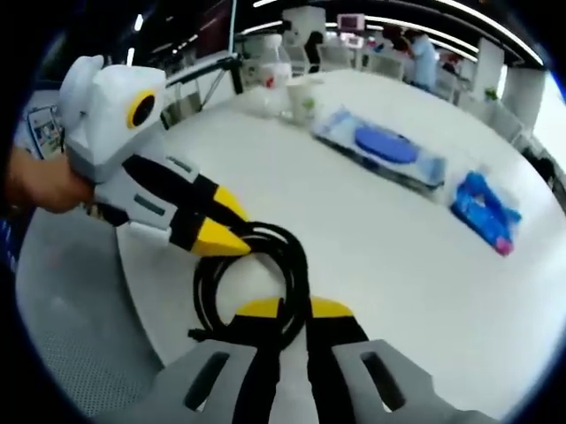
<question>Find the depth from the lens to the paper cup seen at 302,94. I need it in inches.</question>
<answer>The camera is 10.2 inches from the paper cup seen at 302,94.</answer>
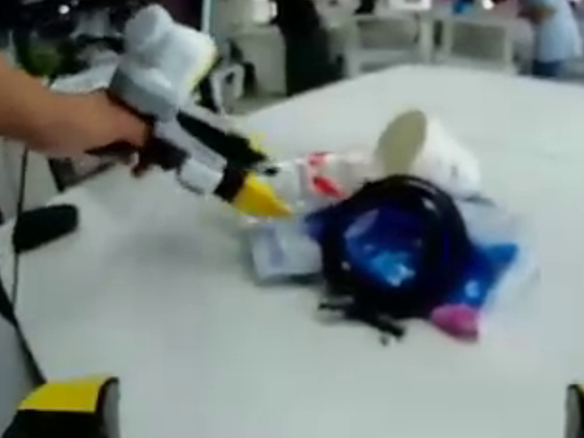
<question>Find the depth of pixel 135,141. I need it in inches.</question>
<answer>The camera is 12.0 inches from pixel 135,141.</answer>
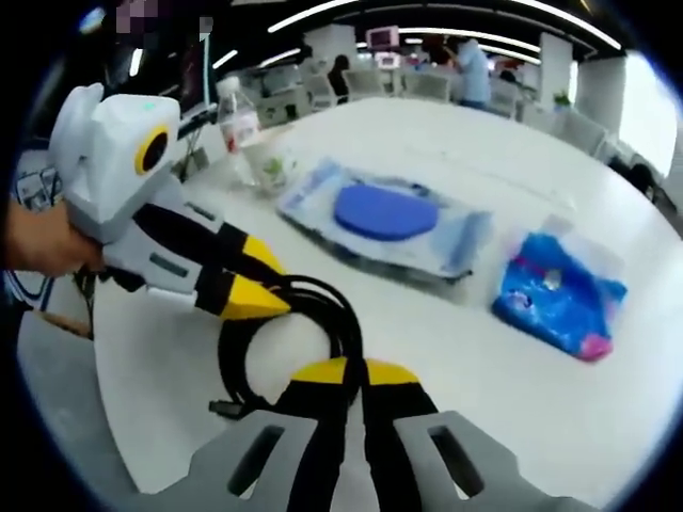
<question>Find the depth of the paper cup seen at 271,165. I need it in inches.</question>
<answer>The camera is 9.5 inches from the paper cup seen at 271,165.</answer>
